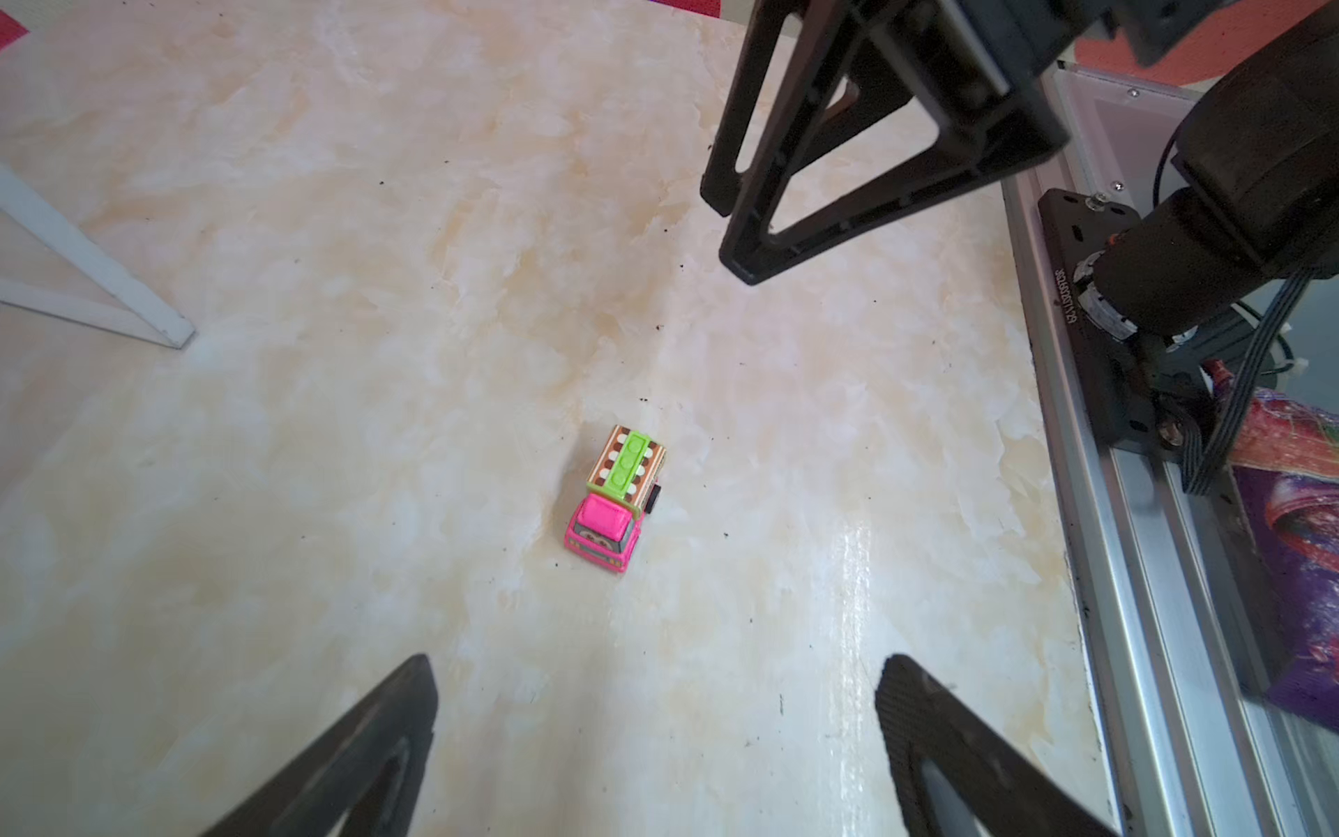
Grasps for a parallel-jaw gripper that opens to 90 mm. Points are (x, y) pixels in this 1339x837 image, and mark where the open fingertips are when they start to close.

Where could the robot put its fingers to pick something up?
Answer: [[572, 481], [666, 534]]

